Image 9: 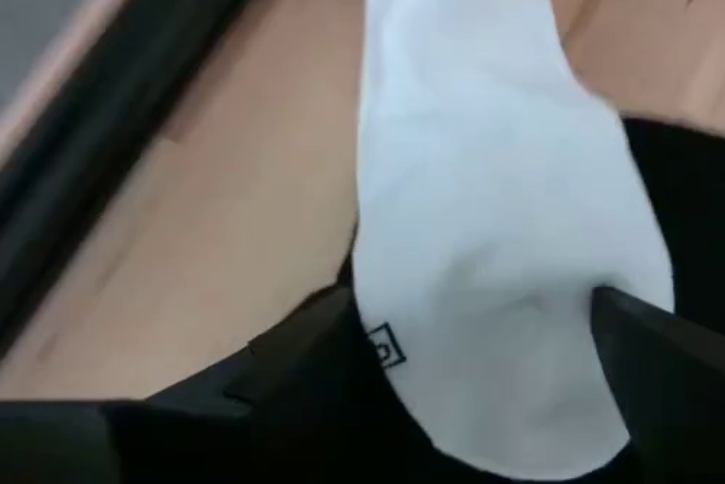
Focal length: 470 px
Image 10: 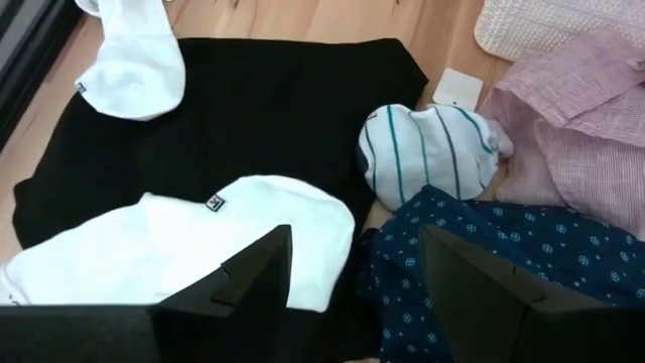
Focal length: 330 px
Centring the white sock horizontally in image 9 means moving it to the left.
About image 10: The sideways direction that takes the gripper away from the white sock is right.
